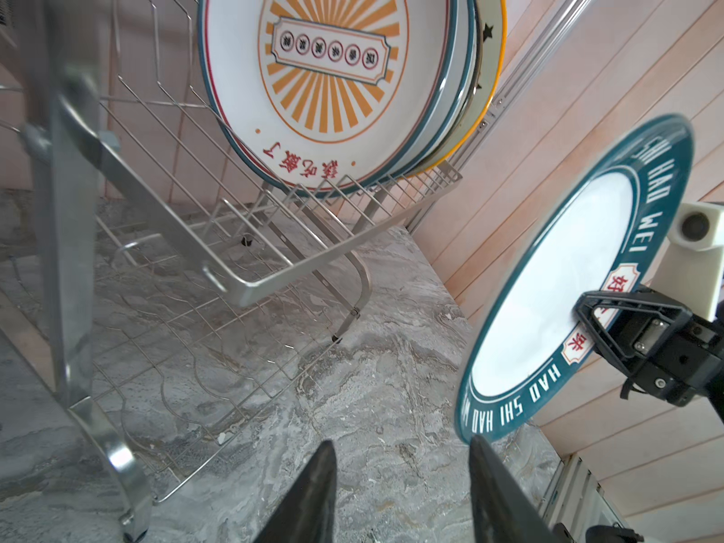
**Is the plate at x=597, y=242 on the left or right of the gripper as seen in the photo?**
right

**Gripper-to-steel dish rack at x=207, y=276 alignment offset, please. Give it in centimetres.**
6.5 centimeters left / 4.3 centimeters up

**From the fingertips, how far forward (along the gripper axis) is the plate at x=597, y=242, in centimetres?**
approx. 12.3 centimeters

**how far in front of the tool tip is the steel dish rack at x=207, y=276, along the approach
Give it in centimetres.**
approx. 2.8 centimeters

